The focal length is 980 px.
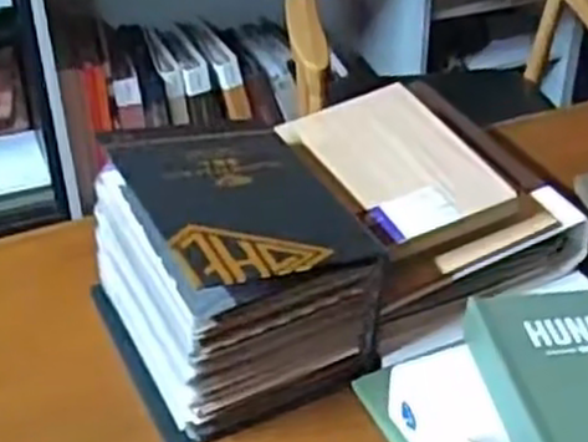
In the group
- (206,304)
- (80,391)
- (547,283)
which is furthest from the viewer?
(547,283)

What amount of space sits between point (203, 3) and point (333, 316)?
150.3 centimetres

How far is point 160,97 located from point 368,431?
135.5cm

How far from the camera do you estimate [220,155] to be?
84.8 centimetres

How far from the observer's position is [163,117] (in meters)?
2.058

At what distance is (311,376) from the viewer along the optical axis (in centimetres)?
82.7

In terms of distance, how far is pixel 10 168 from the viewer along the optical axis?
2.099 m

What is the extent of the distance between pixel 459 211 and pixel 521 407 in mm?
219

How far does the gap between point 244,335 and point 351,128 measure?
295mm

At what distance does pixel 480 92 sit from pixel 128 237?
55.70 inches

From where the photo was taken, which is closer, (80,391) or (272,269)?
(272,269)

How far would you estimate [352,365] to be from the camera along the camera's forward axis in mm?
834

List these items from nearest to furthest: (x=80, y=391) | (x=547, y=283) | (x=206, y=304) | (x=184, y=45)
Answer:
(x=206, y=304), (x=80, y=391), (x=547, y=283), (x=184, y=45)

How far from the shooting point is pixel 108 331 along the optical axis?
2.935ft

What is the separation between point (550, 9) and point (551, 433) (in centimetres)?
124.3

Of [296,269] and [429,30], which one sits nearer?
[296,269]

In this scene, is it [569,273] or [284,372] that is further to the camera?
[569,273]

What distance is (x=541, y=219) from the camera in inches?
35.40

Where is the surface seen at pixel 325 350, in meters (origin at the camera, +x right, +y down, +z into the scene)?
(0.026, 0.107, 0.813)

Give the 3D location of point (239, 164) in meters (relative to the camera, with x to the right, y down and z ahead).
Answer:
(-0.046, -0.047, 0.840)

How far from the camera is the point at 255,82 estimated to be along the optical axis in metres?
2.109

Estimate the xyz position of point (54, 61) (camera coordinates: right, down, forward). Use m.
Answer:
(-0.436, -0.291, 1.843)

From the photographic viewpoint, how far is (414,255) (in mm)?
815
